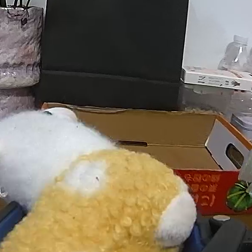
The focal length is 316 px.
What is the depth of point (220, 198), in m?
0.377
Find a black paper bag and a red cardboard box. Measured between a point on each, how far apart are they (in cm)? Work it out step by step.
Black paper bag: at (116, 40), depth ≈ 54.3 cm
Red cardboard box: at (183, 137), depth ≈ 58.9 cm
Offset across the image ≈ 21.8 cm
Depth offset = 58.9 - 54.3 = 4.6 cm
Straight-line distance = sqrt(offset across the image^2 + depth offset^2) = sqrt(21.8^2 + 4.6^2) = 22.3 cm
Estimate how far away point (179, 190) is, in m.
0.110
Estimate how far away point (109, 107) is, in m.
0.580
